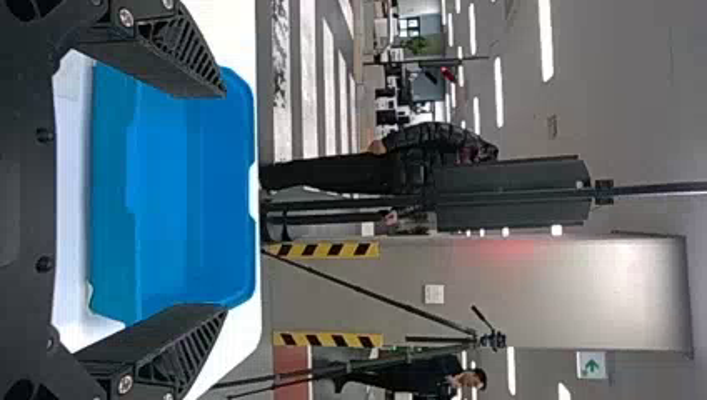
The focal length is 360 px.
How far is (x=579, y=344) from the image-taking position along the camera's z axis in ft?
7.55

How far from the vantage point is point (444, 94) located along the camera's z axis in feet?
21.21

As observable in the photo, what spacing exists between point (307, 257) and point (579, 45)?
11.512ft

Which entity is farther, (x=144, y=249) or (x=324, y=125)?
(x=324, y=125)

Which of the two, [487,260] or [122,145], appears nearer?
[122,145]

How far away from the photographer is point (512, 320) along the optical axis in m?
2.37

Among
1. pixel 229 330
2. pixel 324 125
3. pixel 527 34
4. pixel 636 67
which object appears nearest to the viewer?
pixel 229 330

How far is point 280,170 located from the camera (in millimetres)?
2543

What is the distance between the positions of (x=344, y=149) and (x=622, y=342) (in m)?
4.10

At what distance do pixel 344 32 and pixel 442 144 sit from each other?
13.398ft

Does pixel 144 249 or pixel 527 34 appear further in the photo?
pixel 527 34

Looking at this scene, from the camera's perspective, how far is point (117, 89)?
13.35 inches

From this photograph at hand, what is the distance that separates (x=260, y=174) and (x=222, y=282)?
2.10 metres

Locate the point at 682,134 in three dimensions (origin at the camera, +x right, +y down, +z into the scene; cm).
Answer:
(207.4, -41.2, 230.3)

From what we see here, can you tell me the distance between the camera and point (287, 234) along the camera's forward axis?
9.596 ft

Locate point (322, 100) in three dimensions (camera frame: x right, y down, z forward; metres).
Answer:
(-0.436, -1.166, 4.325)

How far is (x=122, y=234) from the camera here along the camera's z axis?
321 millimetres

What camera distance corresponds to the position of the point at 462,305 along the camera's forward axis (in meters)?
2.43

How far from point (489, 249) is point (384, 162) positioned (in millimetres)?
911

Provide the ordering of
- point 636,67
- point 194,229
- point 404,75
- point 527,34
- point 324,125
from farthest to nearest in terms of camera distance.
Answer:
point 404,75, point 527,34, point 324,125, point 636,67, point 194,229

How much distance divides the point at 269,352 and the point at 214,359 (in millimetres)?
2197

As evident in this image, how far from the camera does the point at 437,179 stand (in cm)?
181.1

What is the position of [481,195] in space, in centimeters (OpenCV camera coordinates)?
(57.4, -1.2, 170.6)
